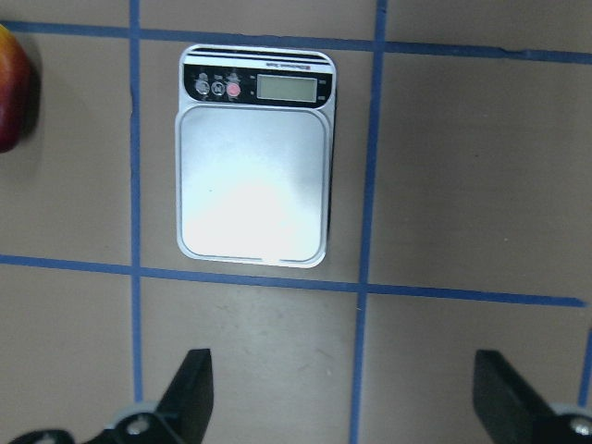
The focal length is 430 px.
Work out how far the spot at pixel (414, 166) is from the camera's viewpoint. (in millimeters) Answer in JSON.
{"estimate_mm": 420}
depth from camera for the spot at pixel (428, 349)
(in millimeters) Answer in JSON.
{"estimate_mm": 444}
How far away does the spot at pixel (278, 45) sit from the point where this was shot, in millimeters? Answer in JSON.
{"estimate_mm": 410}
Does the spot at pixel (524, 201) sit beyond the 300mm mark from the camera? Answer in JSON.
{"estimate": true}
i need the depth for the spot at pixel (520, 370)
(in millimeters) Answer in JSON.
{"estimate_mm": 444}
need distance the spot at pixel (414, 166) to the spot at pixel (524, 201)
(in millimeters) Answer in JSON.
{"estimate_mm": 115}
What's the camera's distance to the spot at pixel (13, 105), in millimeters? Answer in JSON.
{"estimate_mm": 391}
